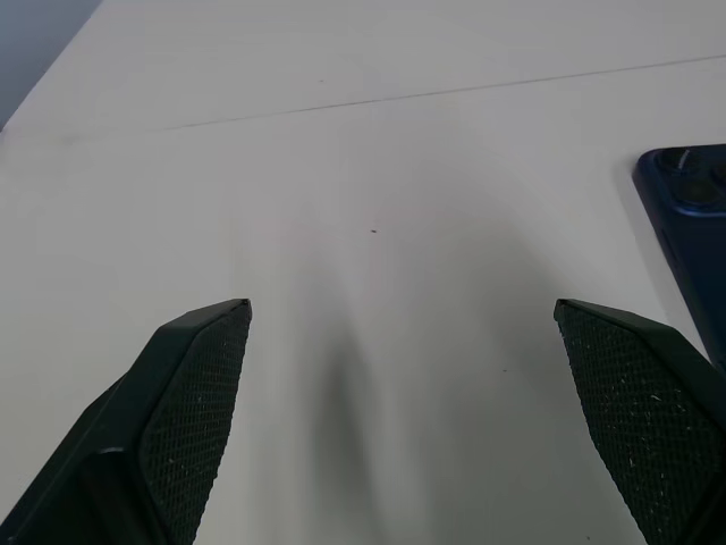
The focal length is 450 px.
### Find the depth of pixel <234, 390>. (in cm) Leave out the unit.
9

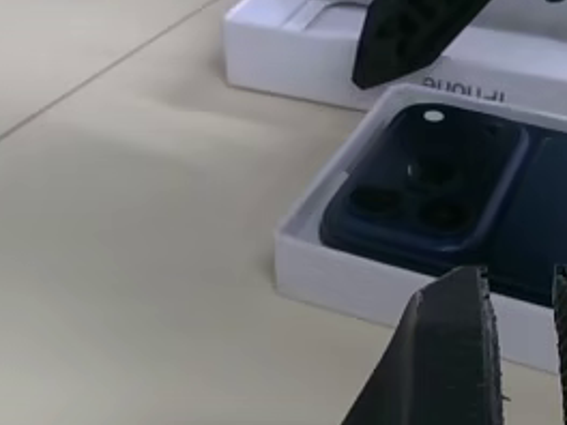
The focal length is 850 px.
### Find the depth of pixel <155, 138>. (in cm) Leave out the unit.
32

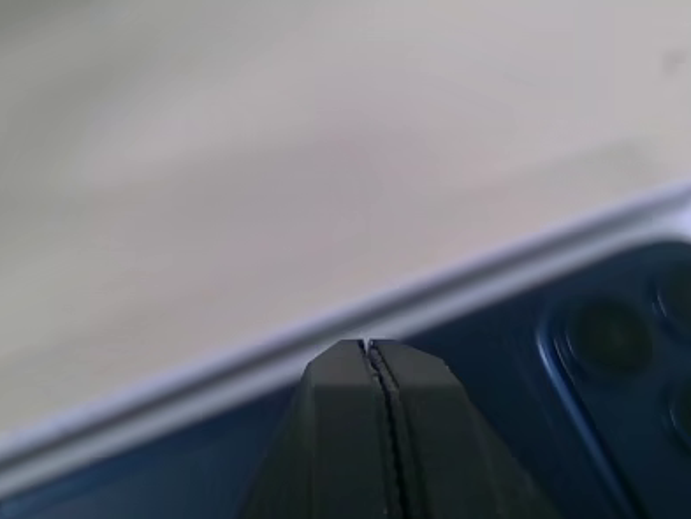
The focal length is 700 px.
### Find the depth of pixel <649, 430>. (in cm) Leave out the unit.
11

